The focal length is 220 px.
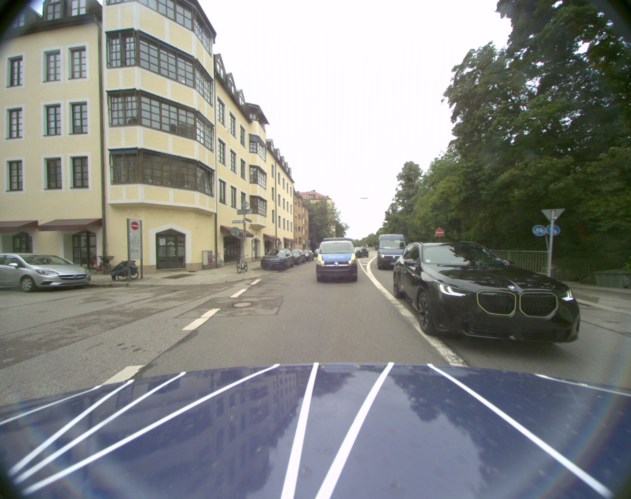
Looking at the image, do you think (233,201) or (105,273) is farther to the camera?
(233,201)

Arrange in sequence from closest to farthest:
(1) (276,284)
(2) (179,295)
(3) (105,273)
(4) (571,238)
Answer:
(2) (179,295), (1) (276,284), (3) (105,273), (4) (571,238)

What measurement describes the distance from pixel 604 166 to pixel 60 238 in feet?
93.2

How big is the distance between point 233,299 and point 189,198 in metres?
9.26

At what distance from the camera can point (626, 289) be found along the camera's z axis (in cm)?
989

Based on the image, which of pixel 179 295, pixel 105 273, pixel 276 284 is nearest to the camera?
pixel 179 295

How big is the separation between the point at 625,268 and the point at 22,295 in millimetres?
25545

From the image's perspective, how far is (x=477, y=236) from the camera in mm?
21705

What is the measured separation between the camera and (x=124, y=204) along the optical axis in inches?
482

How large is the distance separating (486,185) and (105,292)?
20238mm

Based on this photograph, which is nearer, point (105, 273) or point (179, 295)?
point (179, 295)

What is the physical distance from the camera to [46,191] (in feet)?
43.2

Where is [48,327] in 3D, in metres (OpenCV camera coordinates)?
(-5.97, 1.68, 4.93)

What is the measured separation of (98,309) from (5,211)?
49.9 feet

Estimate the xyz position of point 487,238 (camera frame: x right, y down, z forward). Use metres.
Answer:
(15.38, -1.20, 19.99)

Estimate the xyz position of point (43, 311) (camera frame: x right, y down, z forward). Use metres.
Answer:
(-7.56, 1.65, 6.13)

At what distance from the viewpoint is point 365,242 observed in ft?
255

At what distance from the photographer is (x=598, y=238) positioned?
12299mm

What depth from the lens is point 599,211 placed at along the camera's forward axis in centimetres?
1024

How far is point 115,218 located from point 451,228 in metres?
38.1

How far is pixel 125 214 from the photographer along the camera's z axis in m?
12.7

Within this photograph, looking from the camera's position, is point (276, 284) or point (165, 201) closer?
point (276, 284)

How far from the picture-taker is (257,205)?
23723mm
